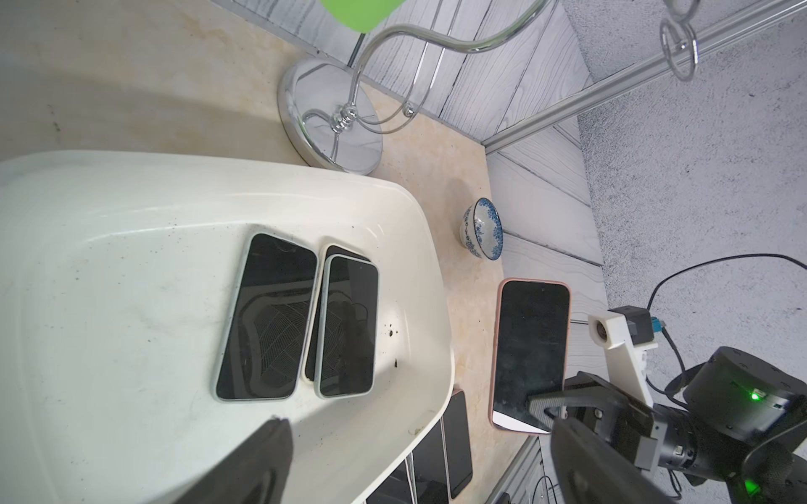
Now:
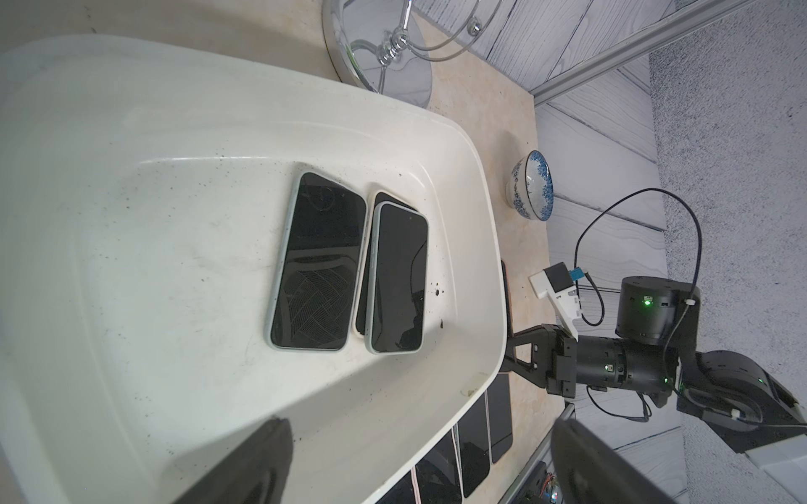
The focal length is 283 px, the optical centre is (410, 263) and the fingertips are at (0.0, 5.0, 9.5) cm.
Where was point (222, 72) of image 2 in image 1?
[178, 167]
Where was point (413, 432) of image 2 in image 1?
[361, 473]
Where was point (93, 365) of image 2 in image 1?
[27, 434]
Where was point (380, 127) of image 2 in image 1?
[327, 192]
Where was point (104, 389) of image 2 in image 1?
[37, 457]
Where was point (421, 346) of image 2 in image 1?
[372, 387]
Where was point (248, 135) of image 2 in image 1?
[199, 206]
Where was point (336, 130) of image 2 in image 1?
[287, 197]
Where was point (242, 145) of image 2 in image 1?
[195, 215]
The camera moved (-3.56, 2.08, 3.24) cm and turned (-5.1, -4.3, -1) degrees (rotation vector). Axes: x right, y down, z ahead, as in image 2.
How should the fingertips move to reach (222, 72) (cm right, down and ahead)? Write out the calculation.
In image 1: (178, 167)
Lens distortion: small
Corrected for the turn = (178, 167) rotated by (5.1, 4.3, 1) degrees = (206, 141)
Shift in y = 141 - 72 = 69 px
Pixels from centre = 141 - 263 = -122 px
Depth = (focal length · move down - pixels from centre · move ahead) / shift = (283 · 2.08 - (-122) · 3.24) / 69 = (588.64 - (-395.28)) / 69 = 983.92 / 69 = 14.3 cm
Right of the camera ≈ -9.6 cm
Down from the camera ≈ -9.1 cm
Offset = (right, down, depth) - fingertips = (-9.6, -9.1, 14.3) - (0.0, 5.0, 9.5) = (-9.6, -14.1, 4.8) cm
Between the fingers? no
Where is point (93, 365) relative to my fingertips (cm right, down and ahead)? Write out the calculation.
In image 1: (27, 434)
Lens distortion: small, but non-square pixels can throw off triangulation
Depth ≈ 15.7 cm
Right of the camera ≈ -17.7 cm
Down from the camera ≈ 5.3 cm
Offset = (right, down, depth) - fingertips = (-17.7, 5.3, 15.7) - (0.0, 5.0, 9.5) = (-17.7, 0.3, 6.2) cm
Between the fingers? no
